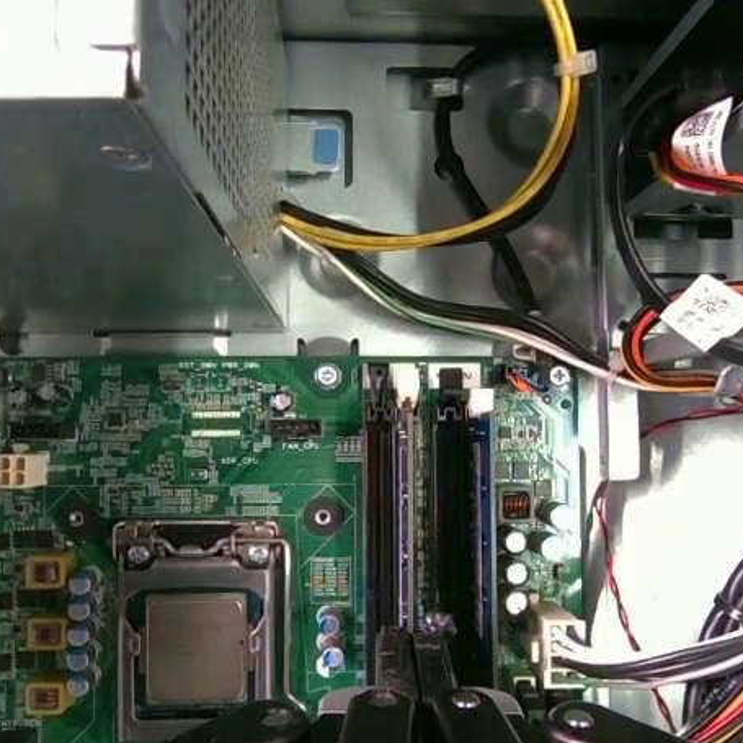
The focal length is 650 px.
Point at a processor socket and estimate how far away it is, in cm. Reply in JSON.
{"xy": [198, 645], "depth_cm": 19.1}
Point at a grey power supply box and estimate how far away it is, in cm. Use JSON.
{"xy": [33, 214], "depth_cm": 9.3}
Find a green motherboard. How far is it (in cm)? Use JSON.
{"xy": [262, 459], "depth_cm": 20.1}
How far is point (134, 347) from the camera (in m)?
0.204
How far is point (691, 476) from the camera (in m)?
0.219
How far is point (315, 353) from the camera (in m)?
0.210
